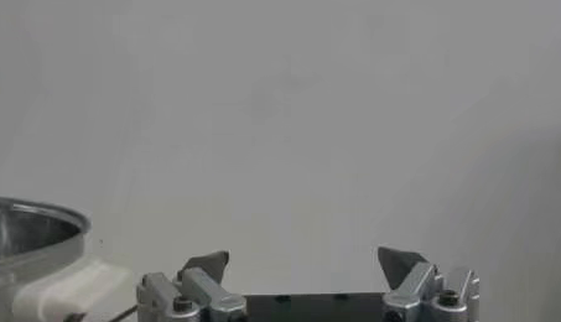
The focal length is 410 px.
Quick one: depth of the spot at pixel x=430, y=88 in centimetres? Format: JSON
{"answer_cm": 54.1}
Next, the distance between the spot at pixel x=451, y=99 and the spot at pixel x=78, y=244. (Unit: centimetres) Format: JSON
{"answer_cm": 46.9}
I'm checking: the spot at pixel x=3, y=95 further than 90 cm from the camera? Format: JSON
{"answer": false}
I'd like the distance from the camera to the spot at pixel x=146, y=77. (Unit: centimetres) Format: JSON
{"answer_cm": 55.6}
Is the camera closer to the spot at pixel x=78, y=244 than to the spot at pixel x=451, y=99? Format: JSON
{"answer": true}
does the spot at pixel x=453, y=139 sit further than 20 cm away from the lens
Format: JSON
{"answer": true}
